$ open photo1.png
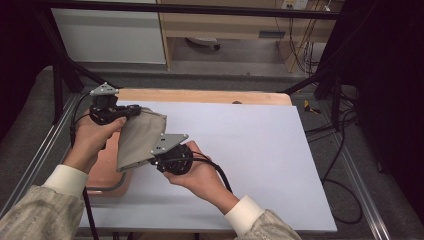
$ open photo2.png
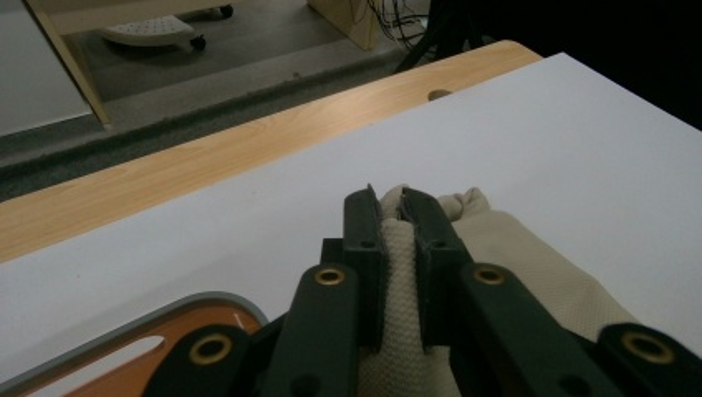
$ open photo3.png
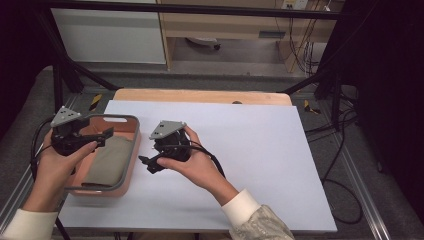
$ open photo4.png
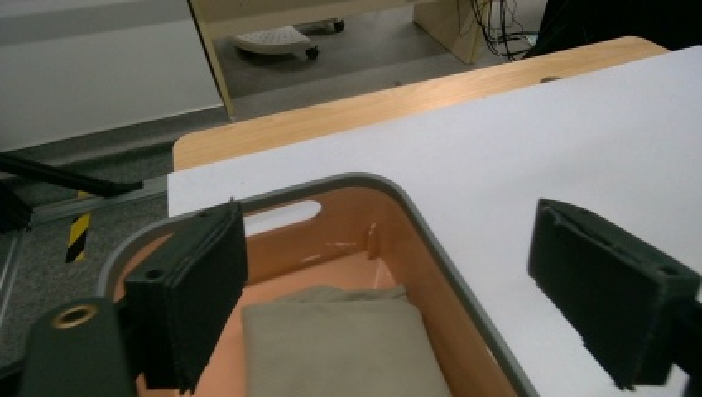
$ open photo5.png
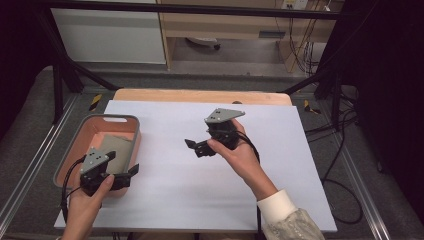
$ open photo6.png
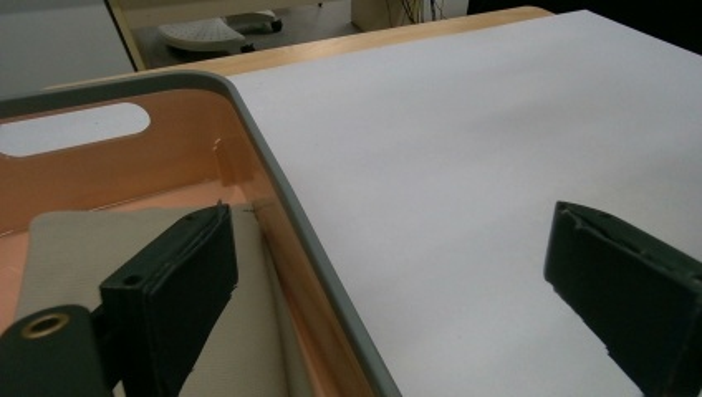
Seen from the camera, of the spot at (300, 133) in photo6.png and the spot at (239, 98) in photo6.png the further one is the spot at (300, 133) in photo6.png.
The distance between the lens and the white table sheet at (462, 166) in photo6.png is 308mm.
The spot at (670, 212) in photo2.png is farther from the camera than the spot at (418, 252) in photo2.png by 302mm.
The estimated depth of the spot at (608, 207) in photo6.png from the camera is 279mm.
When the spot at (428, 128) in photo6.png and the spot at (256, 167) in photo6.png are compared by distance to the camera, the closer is the spot at (256, 167) in photo6.png.
